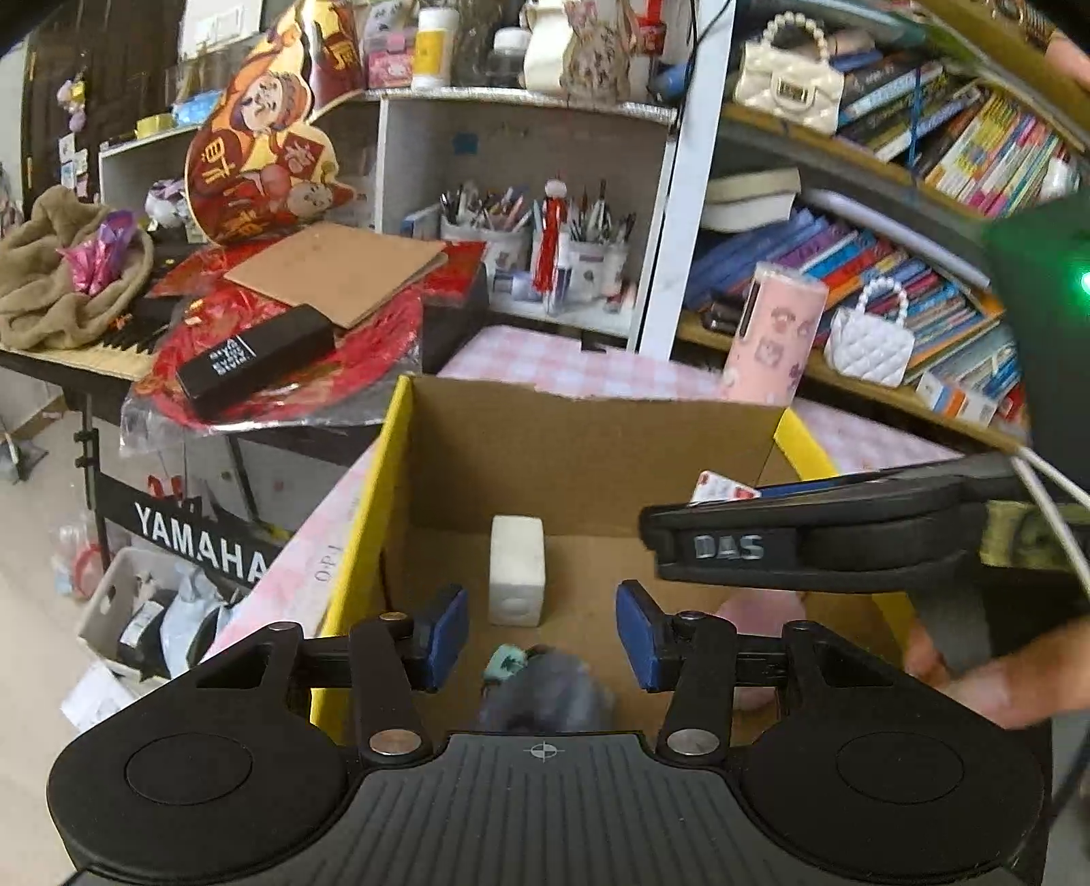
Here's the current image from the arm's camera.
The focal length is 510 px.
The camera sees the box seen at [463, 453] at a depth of 30.3 centimeters.
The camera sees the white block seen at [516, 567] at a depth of 27.5 centimeters.
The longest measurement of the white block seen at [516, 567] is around 6.5 centimeters.
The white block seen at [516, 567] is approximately 3.0 centimeters in width.
